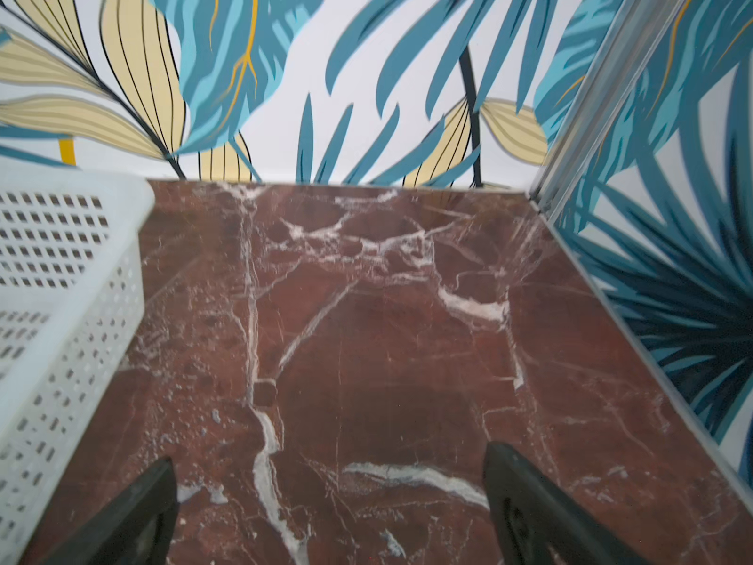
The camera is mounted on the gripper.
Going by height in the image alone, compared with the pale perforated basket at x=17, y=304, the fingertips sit lower.
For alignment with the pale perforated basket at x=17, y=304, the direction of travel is left.
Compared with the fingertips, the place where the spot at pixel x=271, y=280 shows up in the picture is higher.
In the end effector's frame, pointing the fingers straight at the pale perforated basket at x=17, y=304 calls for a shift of 0.273 meters left and 0.054 meters down.
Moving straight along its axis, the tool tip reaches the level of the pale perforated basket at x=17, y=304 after 0.170 meters.
